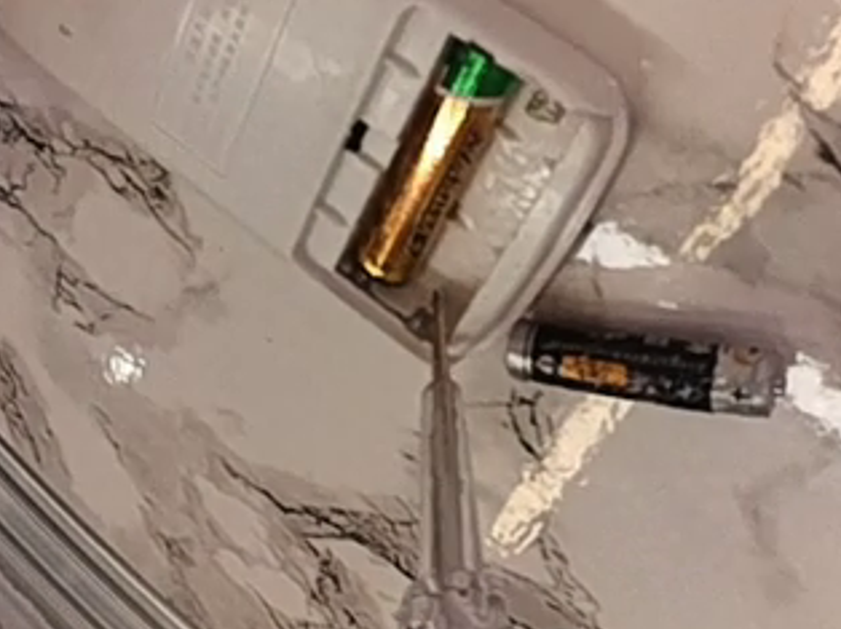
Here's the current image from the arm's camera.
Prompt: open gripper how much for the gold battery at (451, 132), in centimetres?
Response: 1.1 centimetres

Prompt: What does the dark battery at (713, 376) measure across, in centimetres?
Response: 1.0 centimetres

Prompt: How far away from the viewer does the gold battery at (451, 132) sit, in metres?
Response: 0.127 metres

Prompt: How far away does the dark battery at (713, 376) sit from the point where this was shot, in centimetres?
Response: 12.7 centimetres

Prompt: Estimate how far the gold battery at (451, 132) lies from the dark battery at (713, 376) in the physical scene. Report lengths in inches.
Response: 2.0 inches

